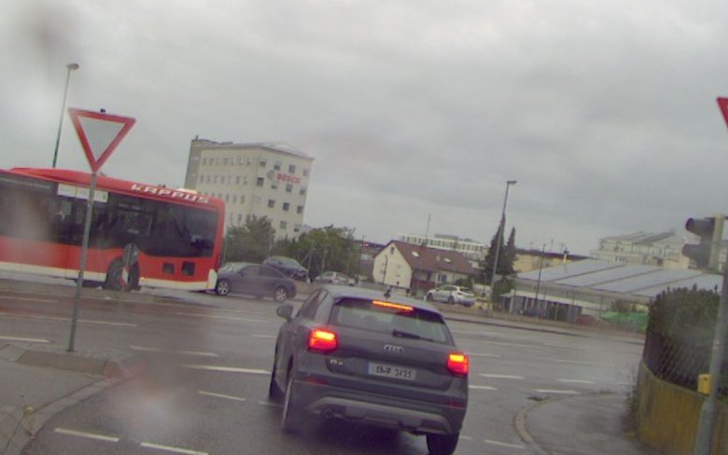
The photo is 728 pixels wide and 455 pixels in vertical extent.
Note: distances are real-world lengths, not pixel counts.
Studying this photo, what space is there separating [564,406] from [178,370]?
7.43 m

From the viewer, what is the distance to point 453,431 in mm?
8722

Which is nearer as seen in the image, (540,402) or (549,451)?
(549,451)

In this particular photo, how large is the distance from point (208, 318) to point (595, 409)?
33.0 ft

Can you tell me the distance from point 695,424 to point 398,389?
15.5 feet

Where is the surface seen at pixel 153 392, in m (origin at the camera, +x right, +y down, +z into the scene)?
(-2.35, 1.77, 10.11)

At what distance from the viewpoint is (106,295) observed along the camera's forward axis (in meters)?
23.5

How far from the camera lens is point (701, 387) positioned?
38.6 feet

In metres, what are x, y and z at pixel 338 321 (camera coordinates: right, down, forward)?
(-0.26, 0.87, 8.75)

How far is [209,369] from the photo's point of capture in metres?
13.3

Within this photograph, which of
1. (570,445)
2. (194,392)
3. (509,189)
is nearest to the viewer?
(194,392)

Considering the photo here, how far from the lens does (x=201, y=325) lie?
2061 cm

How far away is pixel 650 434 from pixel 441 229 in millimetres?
5700

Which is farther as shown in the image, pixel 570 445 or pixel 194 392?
pixel 570 445

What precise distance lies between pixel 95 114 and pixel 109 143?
375mm

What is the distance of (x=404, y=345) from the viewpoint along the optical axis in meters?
8.71

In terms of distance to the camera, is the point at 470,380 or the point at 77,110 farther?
the point at 77,110

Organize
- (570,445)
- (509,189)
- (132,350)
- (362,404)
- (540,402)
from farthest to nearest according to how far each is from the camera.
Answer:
1. (509,189)
2. (540,402)
3. (132,350)
4. (570,445)
5. (362,404)

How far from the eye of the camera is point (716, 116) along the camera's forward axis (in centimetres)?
1014

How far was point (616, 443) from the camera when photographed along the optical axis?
42.3ft

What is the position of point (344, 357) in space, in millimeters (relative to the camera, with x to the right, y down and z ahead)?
(-191, 1181, 8653)

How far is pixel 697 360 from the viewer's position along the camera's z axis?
11974 millimetres

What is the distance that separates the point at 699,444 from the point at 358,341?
4989mm
